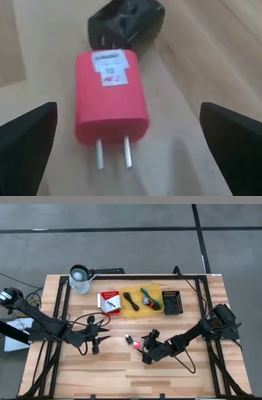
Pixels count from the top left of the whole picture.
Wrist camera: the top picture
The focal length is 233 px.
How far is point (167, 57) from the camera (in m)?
0.158
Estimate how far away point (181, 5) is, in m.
0.189
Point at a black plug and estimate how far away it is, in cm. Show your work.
Position in the image: (126, 18)
Edge pixels: (102, 7), (148, 43)
Size in pixels = √((148 - 102)² + (43 - 7)²) = 58 px
Actual size ≈ 3.5 cm
Distance from the camera = focal length · actual size / size in pixels = 233 · 3.5 / 58 = 14.1 cm
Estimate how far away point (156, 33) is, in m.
0.152
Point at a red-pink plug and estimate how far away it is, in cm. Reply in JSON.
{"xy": [111, 94], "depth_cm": 10.3}
